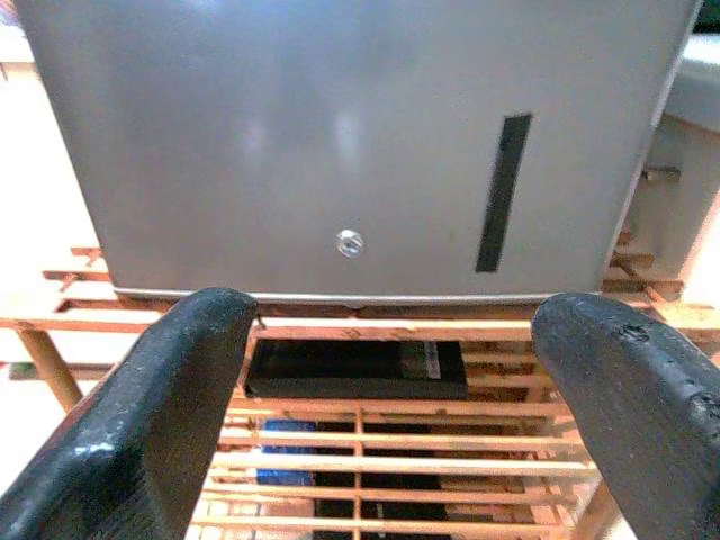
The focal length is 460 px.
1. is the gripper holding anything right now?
No, the gripper looks empty, with nothing between its two fingers.
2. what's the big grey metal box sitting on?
a slatted wooden rack
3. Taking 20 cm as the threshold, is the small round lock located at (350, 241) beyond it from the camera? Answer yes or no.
yes
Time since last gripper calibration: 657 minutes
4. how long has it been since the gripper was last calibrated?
It's been 657 minutes since the last gripper calibration.
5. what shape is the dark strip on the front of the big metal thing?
It's a long, narrow rectangle.
